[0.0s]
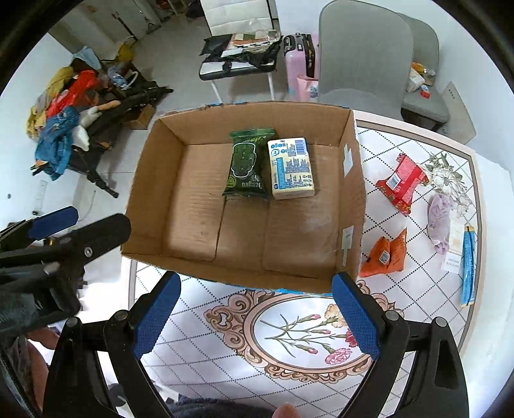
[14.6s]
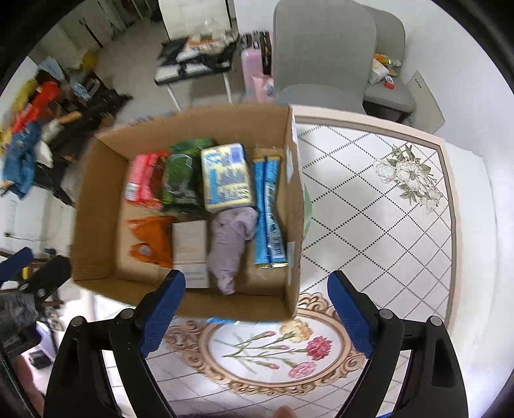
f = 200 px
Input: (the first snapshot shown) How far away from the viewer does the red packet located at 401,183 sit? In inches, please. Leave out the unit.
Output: 10.9
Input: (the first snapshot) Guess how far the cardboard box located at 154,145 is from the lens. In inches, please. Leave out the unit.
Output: 12.4
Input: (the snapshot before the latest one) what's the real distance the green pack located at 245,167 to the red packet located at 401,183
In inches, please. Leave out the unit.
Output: 11.0
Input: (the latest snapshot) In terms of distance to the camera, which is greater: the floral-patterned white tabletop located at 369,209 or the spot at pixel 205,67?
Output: spot at pixel 205,67
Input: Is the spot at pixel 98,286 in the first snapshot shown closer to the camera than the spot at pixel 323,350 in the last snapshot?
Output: Nope.
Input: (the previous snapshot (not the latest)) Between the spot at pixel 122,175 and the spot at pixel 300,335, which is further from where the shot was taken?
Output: spot at pixel 122,175
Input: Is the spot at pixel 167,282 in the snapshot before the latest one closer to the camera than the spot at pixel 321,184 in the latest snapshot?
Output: Yep.
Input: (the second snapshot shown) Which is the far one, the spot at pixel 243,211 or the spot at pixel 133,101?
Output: spot at pixel 133,101
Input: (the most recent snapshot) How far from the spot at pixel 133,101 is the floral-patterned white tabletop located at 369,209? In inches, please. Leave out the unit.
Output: 77.7
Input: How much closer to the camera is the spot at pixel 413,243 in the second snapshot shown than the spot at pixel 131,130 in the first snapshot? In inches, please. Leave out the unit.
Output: 48.0
